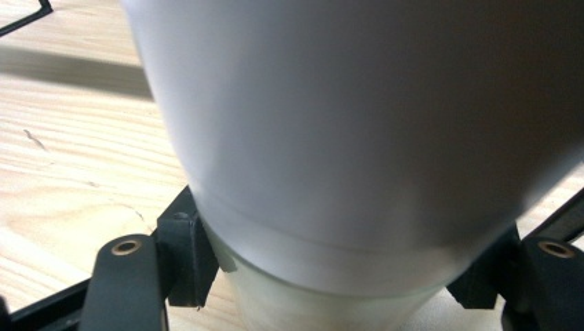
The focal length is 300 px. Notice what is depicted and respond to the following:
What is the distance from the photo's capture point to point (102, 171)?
0.646 ft

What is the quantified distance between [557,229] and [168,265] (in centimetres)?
11.2

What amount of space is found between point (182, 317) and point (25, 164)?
16.7 centimetres

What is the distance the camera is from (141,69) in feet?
0.941

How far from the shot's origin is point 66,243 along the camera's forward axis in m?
0.162

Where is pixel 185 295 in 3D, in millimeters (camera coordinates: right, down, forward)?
(-27, 33, 75)

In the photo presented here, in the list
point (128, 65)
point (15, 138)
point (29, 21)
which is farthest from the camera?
point (29, 21)

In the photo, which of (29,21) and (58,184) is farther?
(29,21)

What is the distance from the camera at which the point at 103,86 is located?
0.267 m

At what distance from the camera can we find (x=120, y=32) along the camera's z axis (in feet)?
1.120

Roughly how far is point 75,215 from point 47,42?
26.4 centimetres

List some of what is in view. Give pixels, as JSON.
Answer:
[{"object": "white-lidded clear plastic jar", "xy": [345, 159]}]

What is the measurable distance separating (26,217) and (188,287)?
0.162 m

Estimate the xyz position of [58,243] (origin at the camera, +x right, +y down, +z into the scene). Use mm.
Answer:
(-127, 43, 162)

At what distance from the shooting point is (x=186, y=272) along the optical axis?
0.074m

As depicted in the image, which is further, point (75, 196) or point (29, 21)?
point (29, 21)

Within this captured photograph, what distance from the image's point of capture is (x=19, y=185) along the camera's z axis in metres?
0.190

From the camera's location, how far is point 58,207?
17.8 cm
